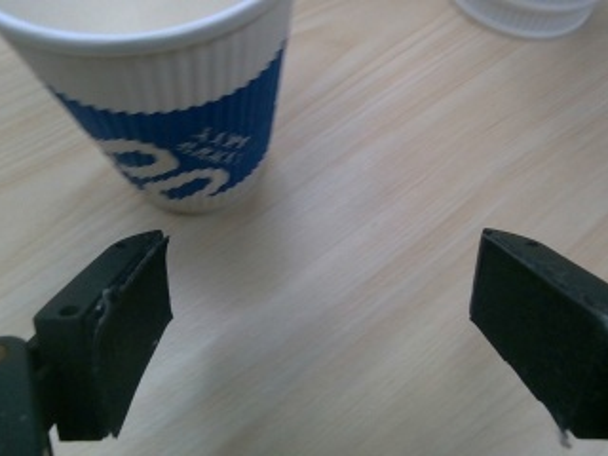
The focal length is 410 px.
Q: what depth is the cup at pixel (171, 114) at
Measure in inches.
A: 3.9 in
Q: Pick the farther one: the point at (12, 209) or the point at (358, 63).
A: the point at (358, 63)
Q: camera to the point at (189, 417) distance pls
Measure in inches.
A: 5.1 in
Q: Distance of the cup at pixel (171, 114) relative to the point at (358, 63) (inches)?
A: 5.0 in
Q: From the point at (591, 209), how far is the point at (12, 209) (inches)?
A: 9.2 in
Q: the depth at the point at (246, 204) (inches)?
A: 6.5 in
